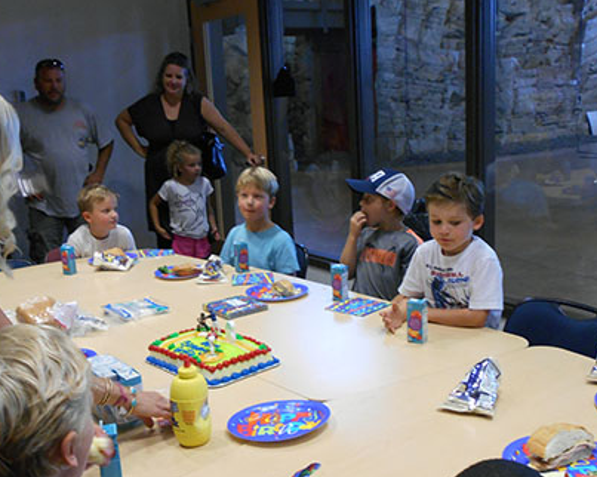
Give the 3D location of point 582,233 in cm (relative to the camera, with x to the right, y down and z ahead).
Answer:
(189, -3, 474)

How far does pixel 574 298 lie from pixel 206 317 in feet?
10.5

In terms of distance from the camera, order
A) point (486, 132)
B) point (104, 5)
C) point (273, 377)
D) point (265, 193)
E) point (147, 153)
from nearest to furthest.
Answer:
point (273, 377)
point (265, 193)
point (486, 132)
point (147, 153)
point (104, 5)

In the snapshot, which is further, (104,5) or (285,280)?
(104,5)

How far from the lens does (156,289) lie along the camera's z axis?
3150 millimetres

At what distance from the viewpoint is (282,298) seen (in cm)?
286

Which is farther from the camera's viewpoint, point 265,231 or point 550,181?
point 550,181

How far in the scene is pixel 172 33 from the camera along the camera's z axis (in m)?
7.01

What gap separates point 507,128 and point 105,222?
102 inches

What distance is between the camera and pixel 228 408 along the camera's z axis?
1.84 meters

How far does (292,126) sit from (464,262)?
392 centimetres

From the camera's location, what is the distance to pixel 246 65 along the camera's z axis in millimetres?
6378

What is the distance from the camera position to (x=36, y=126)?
207 inches

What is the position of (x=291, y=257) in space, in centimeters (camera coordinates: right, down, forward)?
(-4, 9, 355)

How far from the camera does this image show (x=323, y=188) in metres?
6.46

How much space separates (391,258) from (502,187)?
204 centimetres

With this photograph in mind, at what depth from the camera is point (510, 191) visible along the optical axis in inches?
192

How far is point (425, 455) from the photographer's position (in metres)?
1.53

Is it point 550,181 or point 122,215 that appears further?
point 122,215

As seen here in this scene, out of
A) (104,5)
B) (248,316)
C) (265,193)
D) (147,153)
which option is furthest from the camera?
(104,5)

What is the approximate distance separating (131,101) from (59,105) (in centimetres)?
165

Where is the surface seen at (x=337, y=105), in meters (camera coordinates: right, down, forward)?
(0.31, -1.07, 5.81)

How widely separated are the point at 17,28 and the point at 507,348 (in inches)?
219
